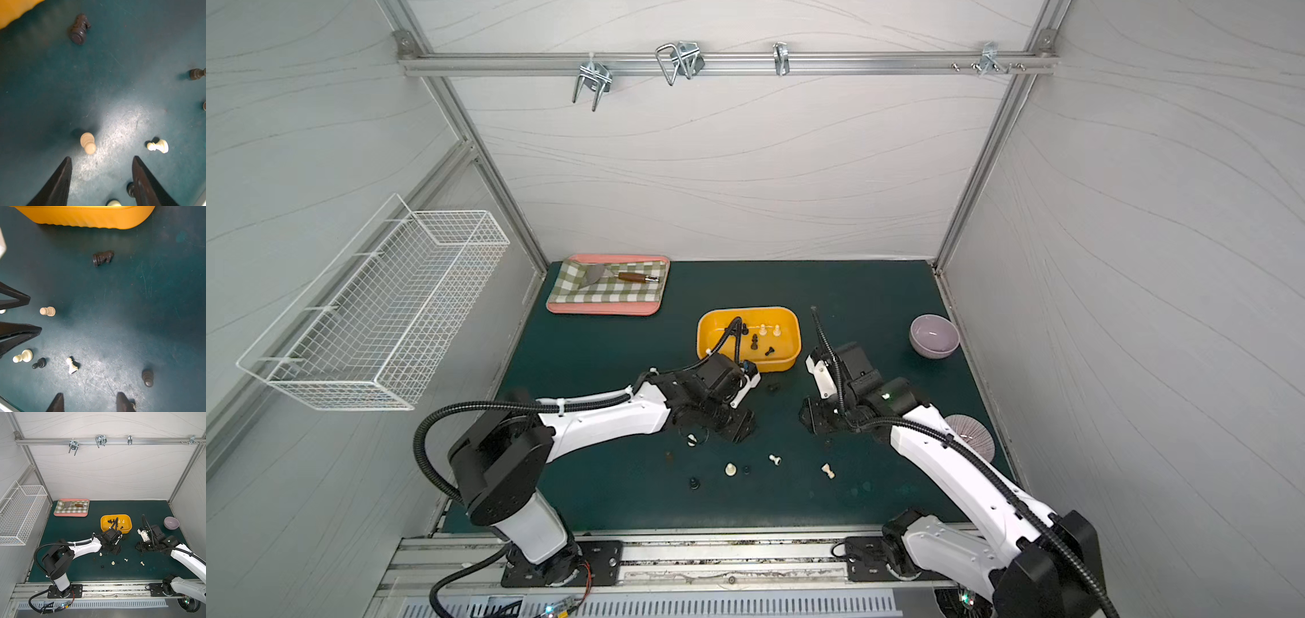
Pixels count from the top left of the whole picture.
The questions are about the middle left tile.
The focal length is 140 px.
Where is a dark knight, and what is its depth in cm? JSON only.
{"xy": [102, 258], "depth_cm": 21.4}
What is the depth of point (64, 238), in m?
0.25
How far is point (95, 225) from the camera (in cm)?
21.1
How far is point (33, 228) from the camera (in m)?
0.27
